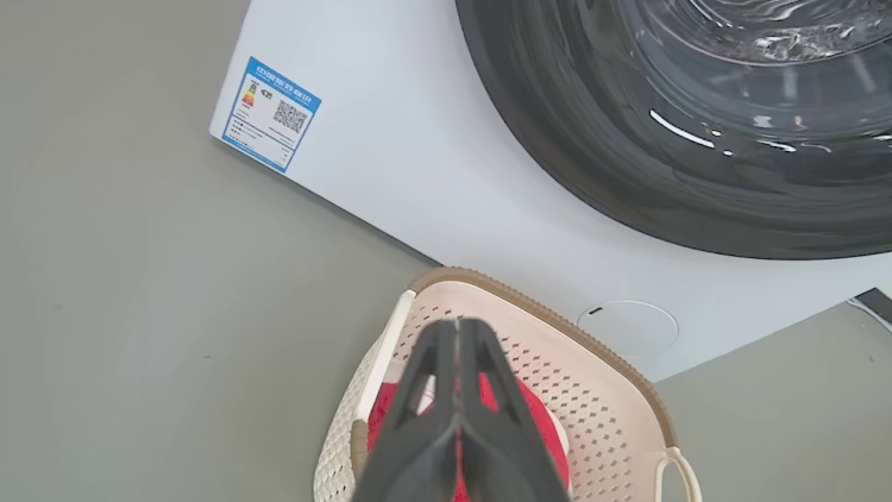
Prompt: Quick one: depth of the white washing machine at column 691, row 75, in mm? Just the number.
Response: 431

Prompt: How broad is the blue-edged label at column 274, row 108, in mm? Just the number.
Response: 68

